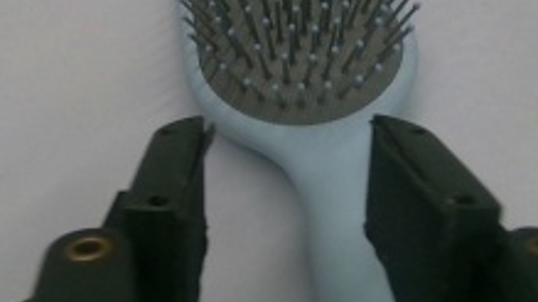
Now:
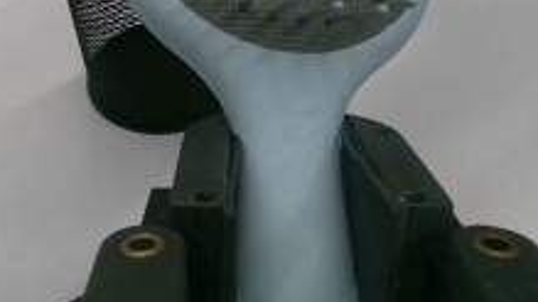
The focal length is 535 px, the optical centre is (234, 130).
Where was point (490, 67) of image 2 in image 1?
out of view
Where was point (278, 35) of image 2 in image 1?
moved
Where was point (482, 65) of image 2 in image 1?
out of view
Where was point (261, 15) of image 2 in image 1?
moved
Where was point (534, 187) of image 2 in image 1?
out of view
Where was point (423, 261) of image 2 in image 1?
on the gripper
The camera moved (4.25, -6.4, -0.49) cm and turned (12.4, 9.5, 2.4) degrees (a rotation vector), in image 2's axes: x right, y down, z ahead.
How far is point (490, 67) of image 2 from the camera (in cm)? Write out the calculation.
In image 1: out of view, so can't triangulate
Estimated depth ~ 28.9 cm
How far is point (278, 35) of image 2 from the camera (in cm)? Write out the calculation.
In image 1: it moved, so can't triangulate
Estimated depth ~ 8.4 cm
